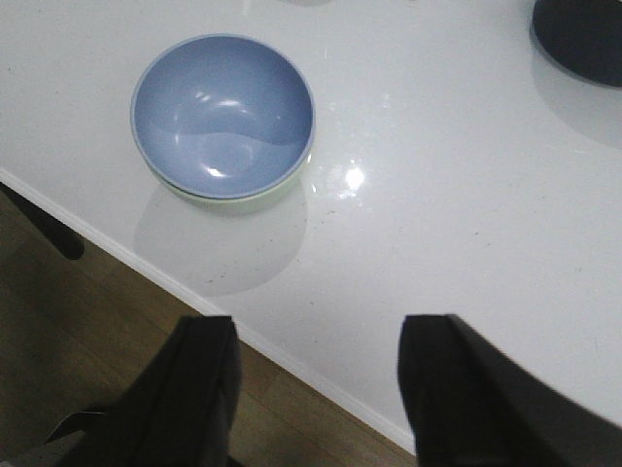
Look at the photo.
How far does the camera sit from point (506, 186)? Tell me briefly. Depth: 41.3 cm.
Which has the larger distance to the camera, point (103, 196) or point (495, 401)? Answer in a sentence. I'd go with point (103, 196).
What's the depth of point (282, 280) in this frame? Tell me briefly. About 37.4 cm.
